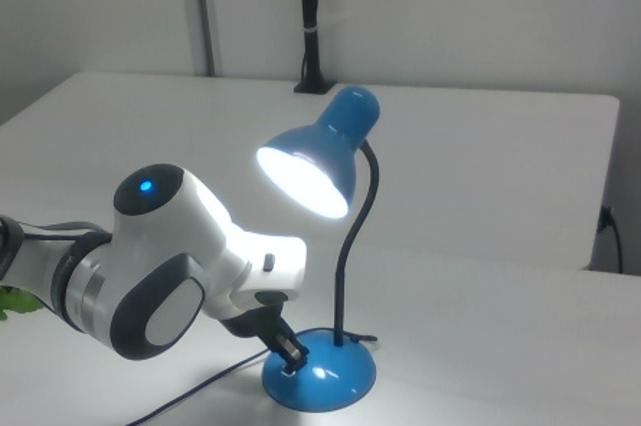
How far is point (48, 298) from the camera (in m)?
0.853
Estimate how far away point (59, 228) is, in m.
0.866
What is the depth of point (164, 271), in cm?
78.8
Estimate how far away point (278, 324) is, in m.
0.942
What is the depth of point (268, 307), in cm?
91.9
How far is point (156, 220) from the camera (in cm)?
77.5
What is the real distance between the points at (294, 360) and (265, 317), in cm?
6.4
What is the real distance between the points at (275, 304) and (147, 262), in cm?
19.7
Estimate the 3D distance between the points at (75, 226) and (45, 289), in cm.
7.3
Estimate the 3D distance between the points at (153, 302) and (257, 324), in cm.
17.6
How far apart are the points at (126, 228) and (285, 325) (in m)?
0.271
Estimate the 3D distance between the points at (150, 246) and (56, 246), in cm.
11.3
